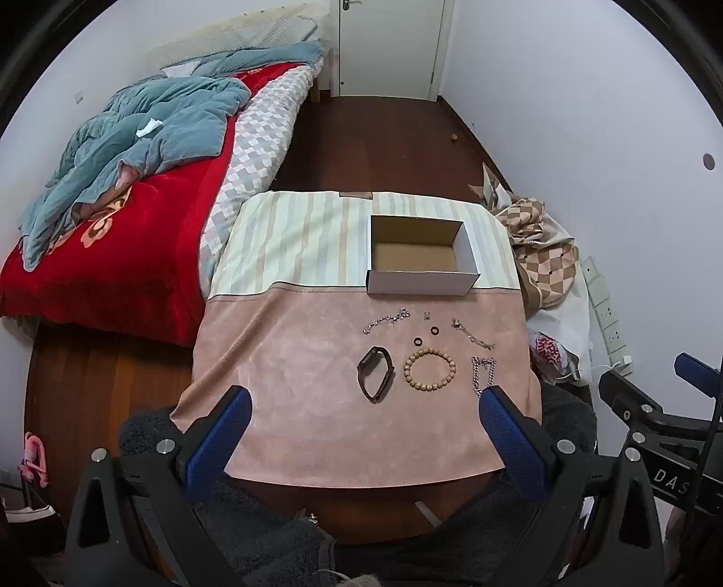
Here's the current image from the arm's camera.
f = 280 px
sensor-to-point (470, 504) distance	307 millimetres
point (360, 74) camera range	1691 millimetres
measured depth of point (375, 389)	391 millimetres
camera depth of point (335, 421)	367 millimetres
